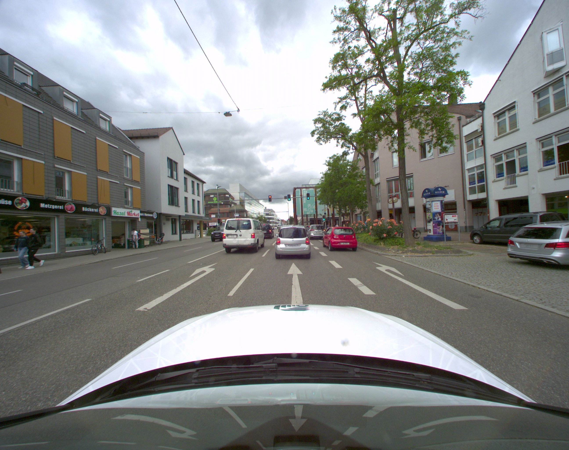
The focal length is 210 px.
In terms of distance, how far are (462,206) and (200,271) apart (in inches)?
1045

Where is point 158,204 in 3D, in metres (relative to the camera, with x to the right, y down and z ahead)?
(-13.94, -2.00, 22.86)

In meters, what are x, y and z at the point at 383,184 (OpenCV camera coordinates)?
(12.88, -5.26, 28.99)

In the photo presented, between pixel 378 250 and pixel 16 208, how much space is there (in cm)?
1861

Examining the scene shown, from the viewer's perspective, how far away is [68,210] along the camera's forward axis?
13.2 m

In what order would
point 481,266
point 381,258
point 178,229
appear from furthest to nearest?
point 178,229, point 381,258, point 481,266

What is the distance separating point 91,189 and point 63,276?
10148mm

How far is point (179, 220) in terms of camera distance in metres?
27.4

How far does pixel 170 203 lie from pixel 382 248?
78.1 ft

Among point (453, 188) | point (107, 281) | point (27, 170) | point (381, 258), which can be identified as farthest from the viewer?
point (453, 188)

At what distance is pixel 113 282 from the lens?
20.1 feet

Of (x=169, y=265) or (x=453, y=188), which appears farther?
(x=453, y=188)

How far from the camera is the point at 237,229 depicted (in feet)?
38.2

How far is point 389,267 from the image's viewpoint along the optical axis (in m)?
7.69

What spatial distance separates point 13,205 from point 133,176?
8958 mm

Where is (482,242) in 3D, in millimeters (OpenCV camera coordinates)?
(12368, 1186, 13562)

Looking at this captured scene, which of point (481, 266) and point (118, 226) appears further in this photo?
point (118, 226)

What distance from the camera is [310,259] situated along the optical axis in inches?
379

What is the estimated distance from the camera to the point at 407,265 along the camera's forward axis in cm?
805

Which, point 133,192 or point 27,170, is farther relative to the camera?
point 133,192

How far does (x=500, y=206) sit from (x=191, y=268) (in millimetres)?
29678

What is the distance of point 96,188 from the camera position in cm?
1522

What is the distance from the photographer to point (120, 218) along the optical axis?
1716cm
